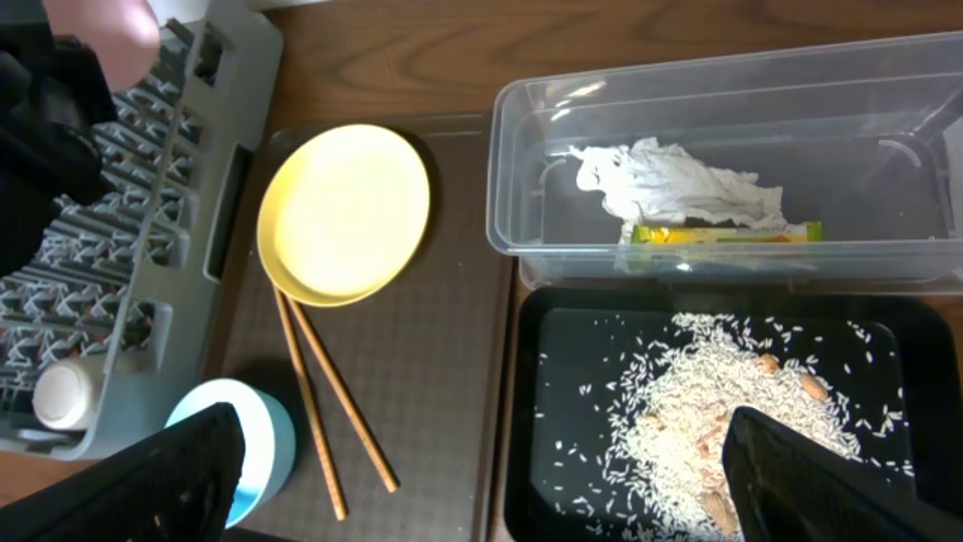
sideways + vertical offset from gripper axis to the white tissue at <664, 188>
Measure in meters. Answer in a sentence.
It's 0.144 meters to the right and 0.030 meters down in the gripper's frame.

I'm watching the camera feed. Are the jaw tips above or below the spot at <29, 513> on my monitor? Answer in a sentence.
In the image, the jaw tips are above the spot at <29, 513>.

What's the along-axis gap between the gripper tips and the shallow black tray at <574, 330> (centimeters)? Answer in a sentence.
In the pointing direction, the distance still to close between the jaws and the shallow black tray at <574, 330> is 26.6 centimeters.

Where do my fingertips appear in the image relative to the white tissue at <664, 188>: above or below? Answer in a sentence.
In the image, the fingertips are below the white tissue at <664, 188>.

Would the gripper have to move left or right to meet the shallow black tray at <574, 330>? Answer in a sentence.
In the photo, the shallow black tray at <574, 330> is found to the right of the gripper.

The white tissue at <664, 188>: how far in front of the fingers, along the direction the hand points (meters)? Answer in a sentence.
Only counting the approach direction, the white tissue at <664, 188> is forward of the fingertip plane by 0.302 meters.

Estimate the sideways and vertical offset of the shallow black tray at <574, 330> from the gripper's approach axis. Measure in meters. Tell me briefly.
It's 0.076 meters to the right and 0.137 meters down.

